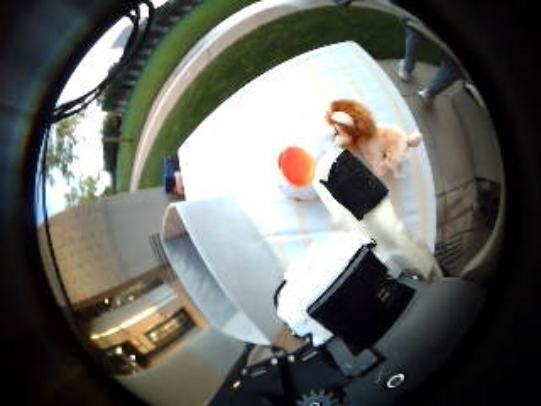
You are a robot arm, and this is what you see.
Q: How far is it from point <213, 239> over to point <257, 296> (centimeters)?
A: approx. 13.7 cm
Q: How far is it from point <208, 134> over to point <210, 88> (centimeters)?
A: approx. 185.3 cm
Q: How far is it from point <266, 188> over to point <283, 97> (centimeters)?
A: approx. 21.5 cm
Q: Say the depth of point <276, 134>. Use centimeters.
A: approx. 26.2 cm
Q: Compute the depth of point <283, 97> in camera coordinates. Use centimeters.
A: approx. 23.9 cm
